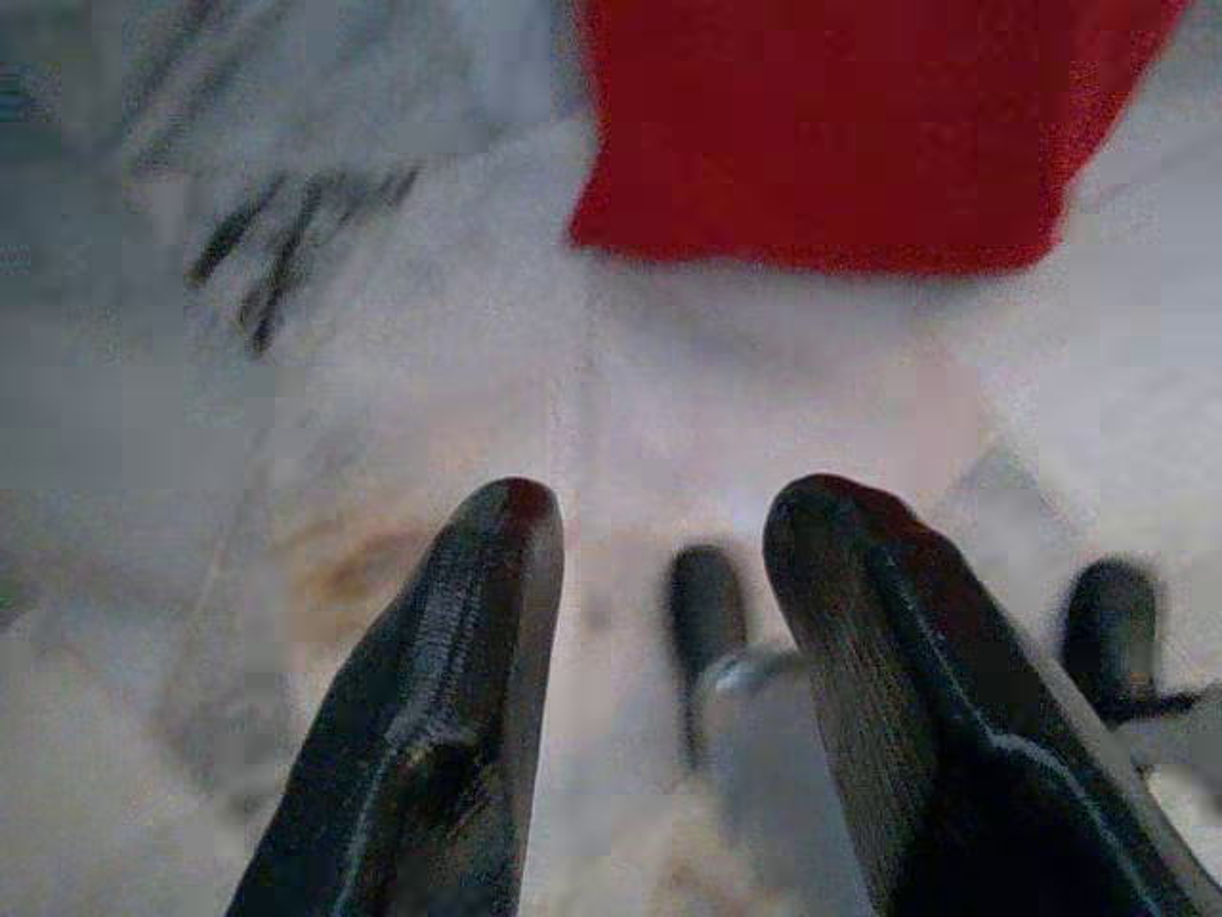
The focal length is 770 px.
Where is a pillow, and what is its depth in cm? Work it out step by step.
Location: (858, 125)
Edges: (598, 138), (1106, 138)
Apparent size = 1106 - 598 = 508 px
Actual size: about 32.2 cm
Distance from the camera = focal length * actual size / apparent size = 770 * 32.2 / 508 = 48.8 cm
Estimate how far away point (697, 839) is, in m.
0.627
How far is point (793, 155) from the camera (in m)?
0.504
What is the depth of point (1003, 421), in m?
0.632
